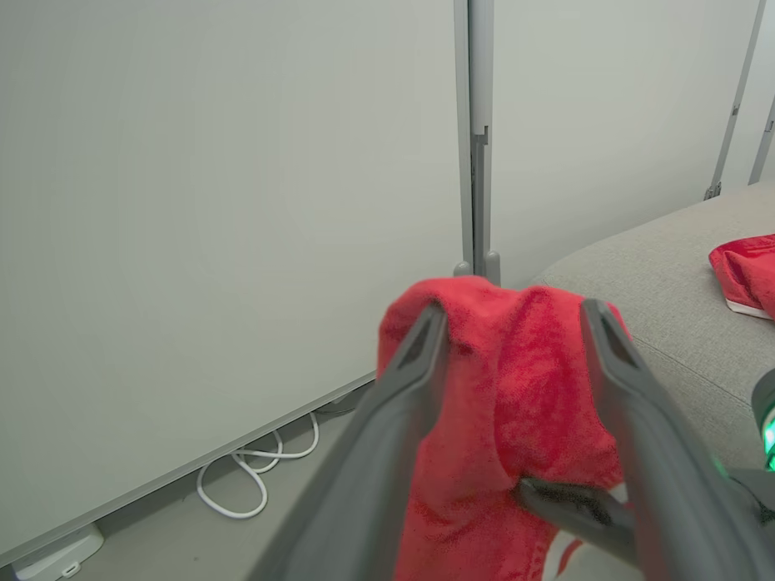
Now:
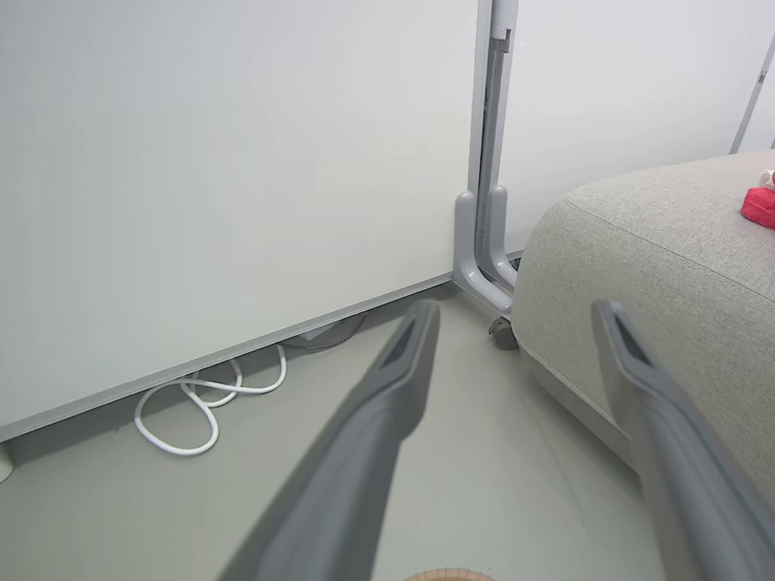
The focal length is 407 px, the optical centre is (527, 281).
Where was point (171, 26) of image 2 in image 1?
[211, 185]
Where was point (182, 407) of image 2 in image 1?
[235, 475]
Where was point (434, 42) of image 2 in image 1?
[422, 150]
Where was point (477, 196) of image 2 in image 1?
[473, 264]
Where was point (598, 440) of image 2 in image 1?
hidden
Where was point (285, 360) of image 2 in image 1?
[317, 425]
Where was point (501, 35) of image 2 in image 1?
[480, 131]
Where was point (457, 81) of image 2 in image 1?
[445, 176]
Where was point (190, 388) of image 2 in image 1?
[240, 458]
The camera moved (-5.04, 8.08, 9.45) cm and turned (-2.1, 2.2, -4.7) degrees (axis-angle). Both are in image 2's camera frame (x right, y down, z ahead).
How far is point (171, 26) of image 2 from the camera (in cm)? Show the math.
Same point in image 1: (211, 185)
Lens distortion: too large to triangulate
Depth ≈ 37.6 cm
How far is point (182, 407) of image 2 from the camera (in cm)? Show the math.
Same point in image 1: (235, 475)
Lens distortion: too large to triangulate
Depth ≈ 56.2 cm
